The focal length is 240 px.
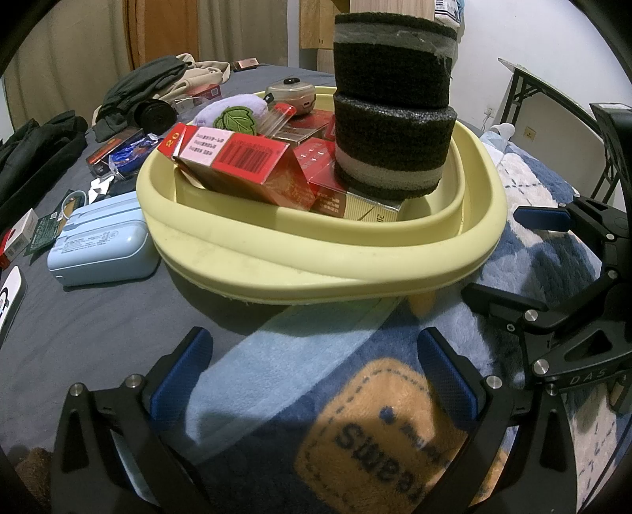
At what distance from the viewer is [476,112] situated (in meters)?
1.328

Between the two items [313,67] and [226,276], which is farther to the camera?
[313,67]

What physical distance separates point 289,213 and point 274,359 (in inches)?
2.57

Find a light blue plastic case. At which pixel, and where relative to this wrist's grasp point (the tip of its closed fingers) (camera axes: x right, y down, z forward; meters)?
(103, 249), offset (-0.126, -0.042, -0.024)

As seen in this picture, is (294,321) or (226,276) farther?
(294,321)

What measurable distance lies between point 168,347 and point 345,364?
0.304ft

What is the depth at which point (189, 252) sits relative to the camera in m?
0.089

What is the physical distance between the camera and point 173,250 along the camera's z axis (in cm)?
9.0

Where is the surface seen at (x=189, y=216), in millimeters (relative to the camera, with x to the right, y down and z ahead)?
(-53, -19, 94)

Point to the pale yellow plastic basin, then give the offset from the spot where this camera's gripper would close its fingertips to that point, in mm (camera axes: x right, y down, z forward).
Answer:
[316,261], offset (2, -35, -51)

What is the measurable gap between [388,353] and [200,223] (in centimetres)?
10.0

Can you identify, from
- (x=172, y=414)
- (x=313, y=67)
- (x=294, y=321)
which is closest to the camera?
(x=172, y=414)

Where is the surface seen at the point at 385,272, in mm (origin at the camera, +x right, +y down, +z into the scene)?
(25, 4, 79)

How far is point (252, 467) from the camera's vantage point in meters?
0.074

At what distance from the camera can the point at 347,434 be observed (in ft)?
0.279

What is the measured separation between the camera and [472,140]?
0.530 feet

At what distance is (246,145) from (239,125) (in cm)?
6.0

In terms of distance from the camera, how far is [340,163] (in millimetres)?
128

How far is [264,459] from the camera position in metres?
0.077
